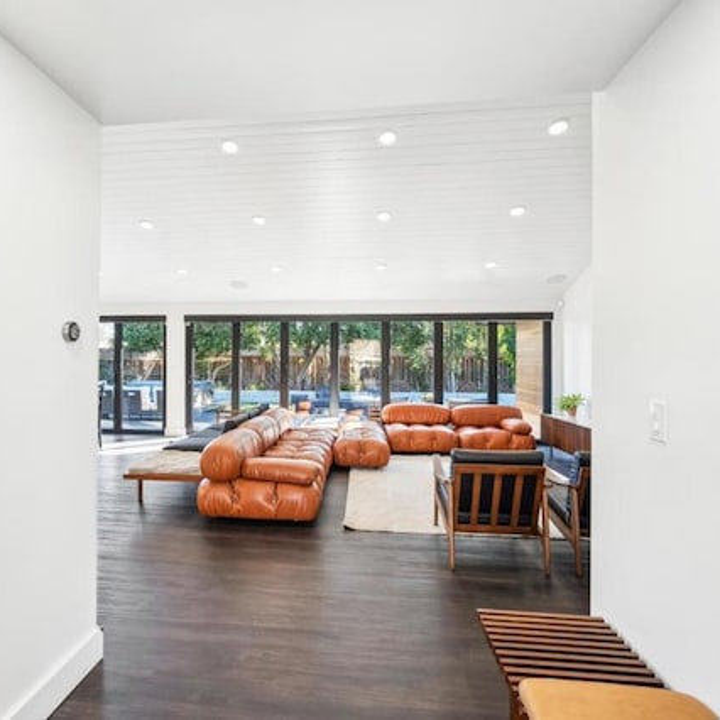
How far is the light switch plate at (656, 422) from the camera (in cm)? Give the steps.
Endpoints: (657, 400), (657, 443)
Physical size ≈ 13.5 cm
Apparent size = 443 - 400 = 43 px
Focal length ≈ 450 px
Distance = focal length · physical size / apparent size = 450 · 13.5 / 43 = 141.3 cm
